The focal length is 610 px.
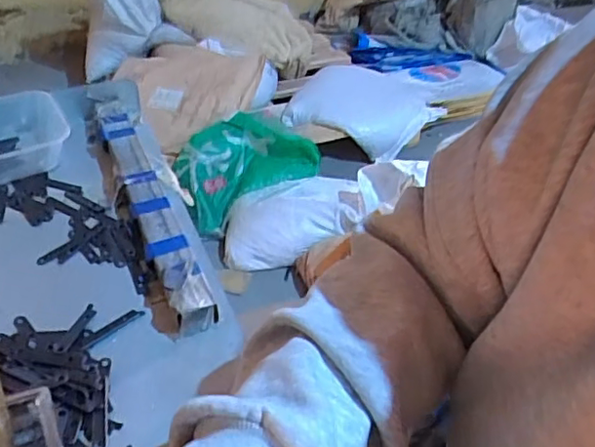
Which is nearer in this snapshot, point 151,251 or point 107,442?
point 107,442

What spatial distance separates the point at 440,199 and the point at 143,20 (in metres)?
2.202

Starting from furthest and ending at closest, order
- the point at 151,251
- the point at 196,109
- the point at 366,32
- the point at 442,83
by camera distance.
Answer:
the point at 366,32 > the point at 442,83 > the point at 196,109 > the point at 151,251

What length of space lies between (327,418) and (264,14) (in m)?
2.251

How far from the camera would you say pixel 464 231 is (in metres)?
0.323

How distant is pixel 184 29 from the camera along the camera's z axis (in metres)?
2.350

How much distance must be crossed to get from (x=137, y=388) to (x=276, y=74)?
1919 millimetres

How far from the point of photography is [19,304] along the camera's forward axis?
439 millimetres

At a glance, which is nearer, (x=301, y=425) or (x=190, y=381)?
(x=301, y=425)

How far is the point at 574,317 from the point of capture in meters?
0.258

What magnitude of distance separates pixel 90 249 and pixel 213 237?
130.2 cm

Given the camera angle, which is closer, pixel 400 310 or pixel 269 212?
pixel 400 310

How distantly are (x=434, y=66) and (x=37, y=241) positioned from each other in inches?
91.68

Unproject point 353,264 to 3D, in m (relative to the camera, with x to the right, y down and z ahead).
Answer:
(0.033, 0.025, 0.363)

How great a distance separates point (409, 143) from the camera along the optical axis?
217.2 centimetres

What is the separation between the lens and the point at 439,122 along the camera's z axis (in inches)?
87.53

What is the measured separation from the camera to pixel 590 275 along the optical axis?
248 millimetres

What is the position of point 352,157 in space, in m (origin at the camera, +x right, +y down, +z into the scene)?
(0.188, -0.225, 2.080)

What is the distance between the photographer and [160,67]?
221.1cm

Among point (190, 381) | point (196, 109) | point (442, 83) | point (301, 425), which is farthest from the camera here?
point (442, 83)

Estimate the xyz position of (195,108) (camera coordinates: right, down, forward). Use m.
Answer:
(-0.346, -0.389, 2.068)

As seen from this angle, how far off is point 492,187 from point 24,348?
31.5 centimetres

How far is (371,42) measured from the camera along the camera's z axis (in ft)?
8.877
